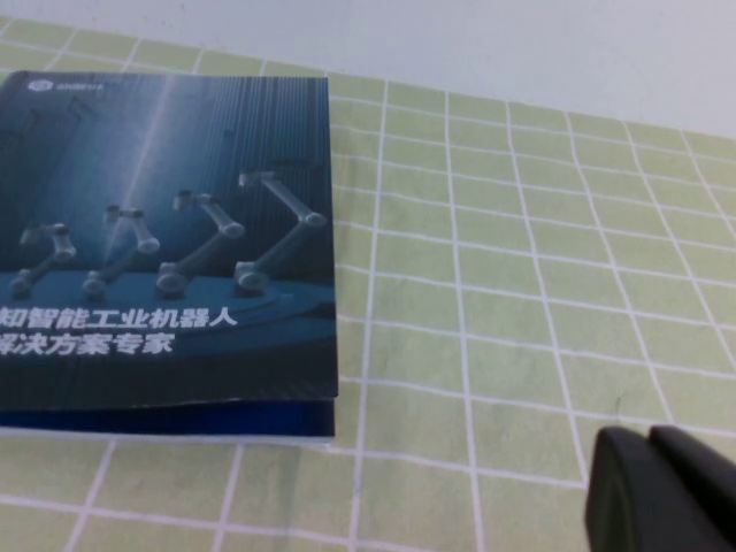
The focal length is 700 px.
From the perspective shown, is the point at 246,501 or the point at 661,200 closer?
the point at 246,501

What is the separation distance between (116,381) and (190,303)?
0.052 meters

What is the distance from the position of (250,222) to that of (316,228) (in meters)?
0.036

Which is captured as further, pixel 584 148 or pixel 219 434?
pixel 584 148

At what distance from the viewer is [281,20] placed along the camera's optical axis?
558 millimetres

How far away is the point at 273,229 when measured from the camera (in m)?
0.365

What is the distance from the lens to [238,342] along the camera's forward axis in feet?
0.992

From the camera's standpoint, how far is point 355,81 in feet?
1.878

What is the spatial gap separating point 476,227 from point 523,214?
0.041m

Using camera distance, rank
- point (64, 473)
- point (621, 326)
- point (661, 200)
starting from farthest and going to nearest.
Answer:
point (661, 200) → point (621, 326) → point (64, 473)

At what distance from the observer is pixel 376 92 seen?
22.14 inches

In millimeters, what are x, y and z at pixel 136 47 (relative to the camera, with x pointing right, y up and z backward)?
(-180, 191, -550)

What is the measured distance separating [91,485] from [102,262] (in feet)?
0.377

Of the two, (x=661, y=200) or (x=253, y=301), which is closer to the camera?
(x=253, y=301)

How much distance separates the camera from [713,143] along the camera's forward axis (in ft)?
1.938

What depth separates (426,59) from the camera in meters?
0.575

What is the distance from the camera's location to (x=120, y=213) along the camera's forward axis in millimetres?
367

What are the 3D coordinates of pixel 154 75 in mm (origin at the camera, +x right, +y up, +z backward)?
(-147, 150, -489)

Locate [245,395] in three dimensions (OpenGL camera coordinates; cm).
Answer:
(-4.9, -4.2, -28.1)

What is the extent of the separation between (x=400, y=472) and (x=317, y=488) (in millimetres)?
36

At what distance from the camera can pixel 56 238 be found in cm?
34.7

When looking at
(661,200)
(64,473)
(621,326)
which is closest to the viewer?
(64,473)

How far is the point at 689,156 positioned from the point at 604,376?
0.950 feet
